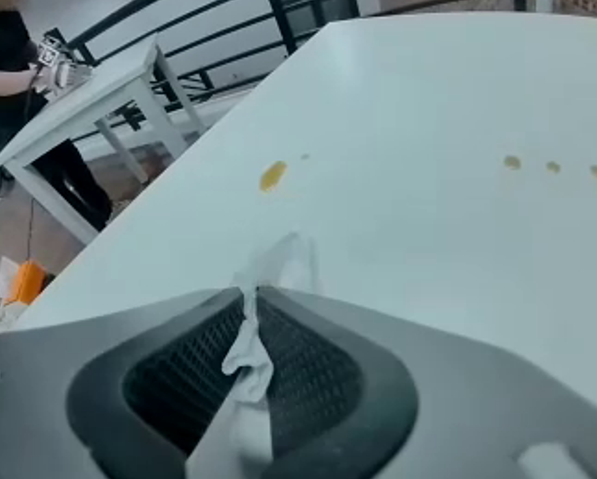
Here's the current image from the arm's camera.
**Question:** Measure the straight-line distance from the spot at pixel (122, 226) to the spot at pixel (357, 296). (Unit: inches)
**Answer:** About 7 inches apart.

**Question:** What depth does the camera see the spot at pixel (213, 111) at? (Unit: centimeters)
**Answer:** 160 centimeters or so.

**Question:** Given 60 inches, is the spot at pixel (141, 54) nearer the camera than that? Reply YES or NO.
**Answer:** YES

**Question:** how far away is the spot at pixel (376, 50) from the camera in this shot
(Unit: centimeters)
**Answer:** That's 22 centimeters.

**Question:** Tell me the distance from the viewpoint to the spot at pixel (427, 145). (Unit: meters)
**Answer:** About 0.15 meters from the camera.

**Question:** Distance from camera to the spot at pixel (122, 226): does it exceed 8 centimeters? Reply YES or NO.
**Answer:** YES

